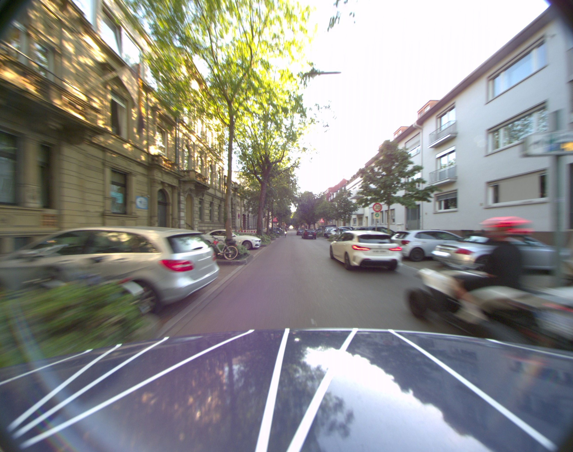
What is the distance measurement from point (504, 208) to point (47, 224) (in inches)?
795

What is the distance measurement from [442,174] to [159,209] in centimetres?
2051

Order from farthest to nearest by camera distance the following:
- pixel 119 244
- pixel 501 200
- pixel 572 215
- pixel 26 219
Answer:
1. pixel 501 200
2. pixel 572 215
3. pixel 26 219
4. pixel 119 244

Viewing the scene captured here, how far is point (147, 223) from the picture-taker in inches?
471

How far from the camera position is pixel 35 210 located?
662 cm

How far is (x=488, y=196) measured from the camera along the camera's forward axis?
1168cm

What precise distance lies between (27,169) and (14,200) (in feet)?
3.71

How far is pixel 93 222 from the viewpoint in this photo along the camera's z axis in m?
8.74

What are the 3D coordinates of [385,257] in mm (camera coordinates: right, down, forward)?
(3023, 915, 6231)

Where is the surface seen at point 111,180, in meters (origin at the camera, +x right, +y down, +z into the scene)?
(-8.99, -2.44, 10.29)

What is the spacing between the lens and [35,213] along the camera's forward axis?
21.5 ft

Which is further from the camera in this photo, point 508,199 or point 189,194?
point 189,194

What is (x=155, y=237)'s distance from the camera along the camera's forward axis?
390 centimetres

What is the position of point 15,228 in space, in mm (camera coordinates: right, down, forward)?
(-8314, 14, 6156)

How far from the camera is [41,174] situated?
23.5ft

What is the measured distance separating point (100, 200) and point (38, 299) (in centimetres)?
858

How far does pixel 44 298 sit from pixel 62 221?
7006 mm

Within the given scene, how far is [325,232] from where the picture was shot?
95.3 ft

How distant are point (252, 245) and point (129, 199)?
7182 millimetres

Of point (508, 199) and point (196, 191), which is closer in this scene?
point (508, 199)

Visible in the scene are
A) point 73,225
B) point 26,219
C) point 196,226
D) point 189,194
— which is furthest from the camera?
point 196,226

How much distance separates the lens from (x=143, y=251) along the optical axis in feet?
11.0

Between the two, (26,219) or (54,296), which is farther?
(26,219)
